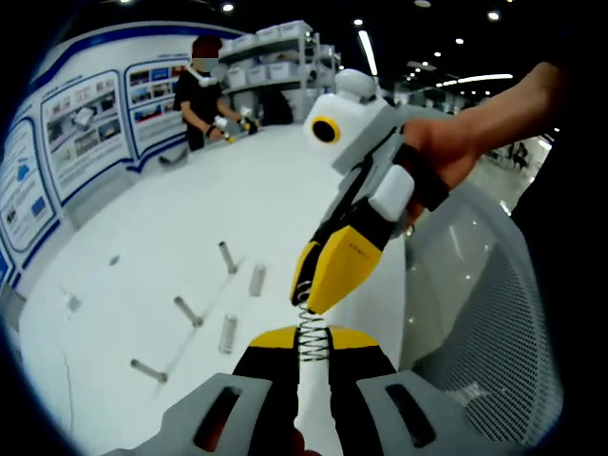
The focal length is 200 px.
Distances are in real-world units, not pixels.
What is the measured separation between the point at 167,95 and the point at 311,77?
1816 mm

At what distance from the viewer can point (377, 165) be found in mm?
132

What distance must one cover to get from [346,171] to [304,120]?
7.467 ft

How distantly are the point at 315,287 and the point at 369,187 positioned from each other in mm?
69

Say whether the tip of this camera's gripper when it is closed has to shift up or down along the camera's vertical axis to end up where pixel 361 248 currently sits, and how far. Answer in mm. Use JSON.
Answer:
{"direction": "up", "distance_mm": 50}

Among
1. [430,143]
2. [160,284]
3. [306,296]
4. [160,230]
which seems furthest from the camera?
[160,230]

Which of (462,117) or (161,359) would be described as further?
(161,359)

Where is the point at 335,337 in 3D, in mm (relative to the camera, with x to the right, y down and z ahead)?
(14, 52, 90)

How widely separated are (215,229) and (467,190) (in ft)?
1.548

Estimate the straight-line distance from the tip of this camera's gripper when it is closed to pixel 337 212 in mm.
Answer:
88

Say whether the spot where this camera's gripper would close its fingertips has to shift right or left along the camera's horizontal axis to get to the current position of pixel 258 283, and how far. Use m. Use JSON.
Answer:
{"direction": "left", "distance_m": 0.073}

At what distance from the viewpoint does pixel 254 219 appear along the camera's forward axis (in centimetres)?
42.1

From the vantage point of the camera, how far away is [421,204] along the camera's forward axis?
0.162m

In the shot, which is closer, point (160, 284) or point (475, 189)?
point (475, 189)

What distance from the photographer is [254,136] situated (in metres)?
1.257

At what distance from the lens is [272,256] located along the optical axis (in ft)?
1.085

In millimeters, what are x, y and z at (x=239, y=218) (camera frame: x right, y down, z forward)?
(-148, -30, 425)

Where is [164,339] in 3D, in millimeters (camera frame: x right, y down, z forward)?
(-200, 150, 200)

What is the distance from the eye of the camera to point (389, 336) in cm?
20.9

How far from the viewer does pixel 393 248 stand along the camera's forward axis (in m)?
0.331

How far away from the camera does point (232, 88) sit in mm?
1924

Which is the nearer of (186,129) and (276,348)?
(276,348)

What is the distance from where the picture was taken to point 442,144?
0.139m

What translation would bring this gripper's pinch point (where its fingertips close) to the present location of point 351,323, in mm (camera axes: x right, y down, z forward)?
(51, 55, 115)

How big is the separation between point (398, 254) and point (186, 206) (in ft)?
1.752

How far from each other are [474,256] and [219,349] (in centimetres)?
34.8

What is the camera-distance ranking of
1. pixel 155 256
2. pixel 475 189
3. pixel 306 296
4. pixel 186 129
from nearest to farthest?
1. pixel 306 296
2. pixel 475 189
3. pixel 155 256
4. pixel 186 129
